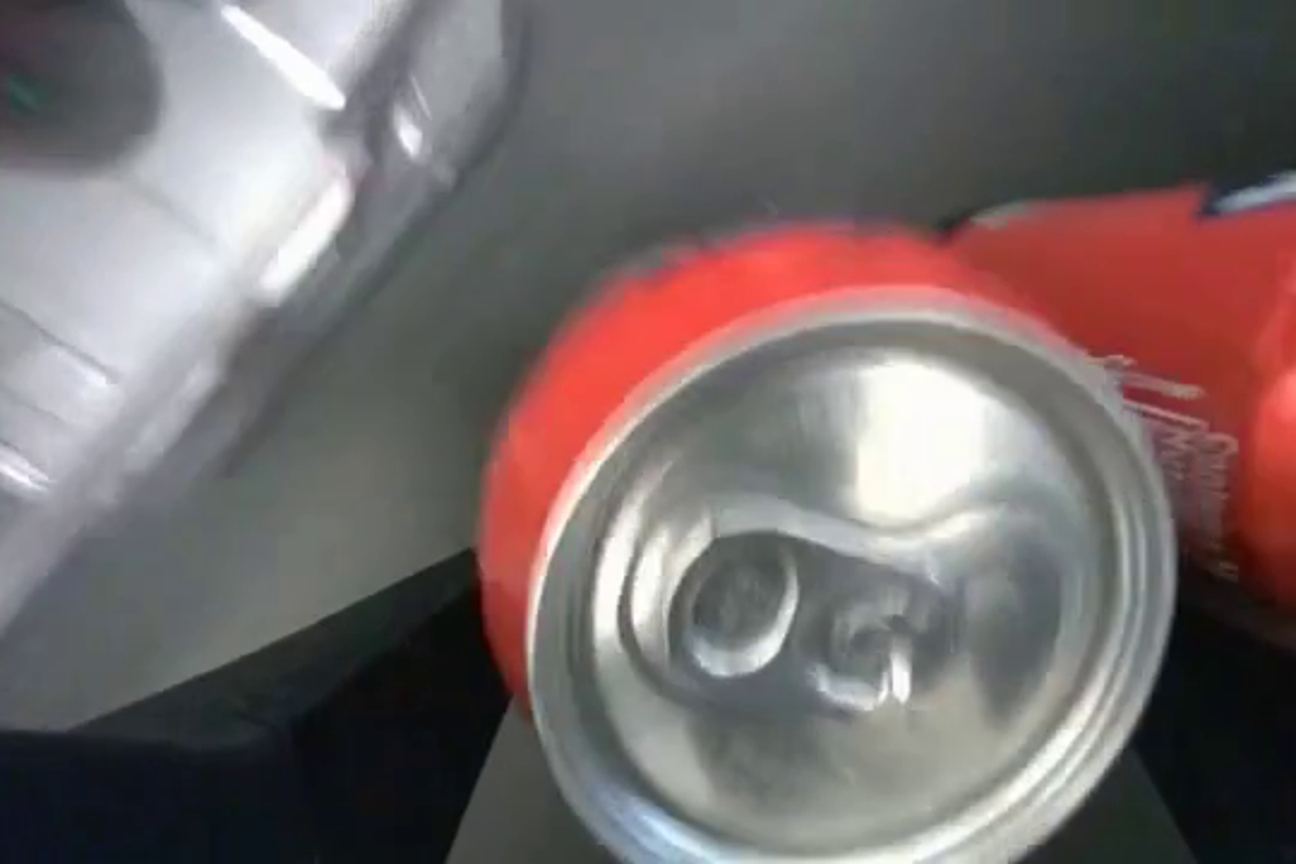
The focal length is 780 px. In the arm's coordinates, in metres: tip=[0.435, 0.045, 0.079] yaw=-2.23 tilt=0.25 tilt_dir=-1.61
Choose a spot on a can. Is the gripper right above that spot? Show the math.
Can: pixel (826, 550)
Going straight down, the gripper lands at: (817, 576)
Gap right in the picture ≈ -0.010 m
Gap up in the picture ≈ 0.018 m
Picture right, in the arm's axes = (cos(yaw), sin(yaw)) = (cos(-2.23), sin(-2.23)) = (-0.612, -0.790)
Picture up, in the arm's axes = (-sin(yaw), cos(yaw)) = (0.790, -0.612)
Move = gap right * picture right + gap up * picture up = -0.010 * (-0.612, -0.790) + 0.018 * (0.790, -0.612) = (0.020, -0.003) m
New position = tip + move = (0.435, 0.045) + (0.020, -0.003) = (0.455, 0.042) m
Distance to move = sqrt(0.020^2 + (-0.003)^2) = 0.02022 m
Lined up (within 0.02 m)? 0.02022 >= 0.02, so no
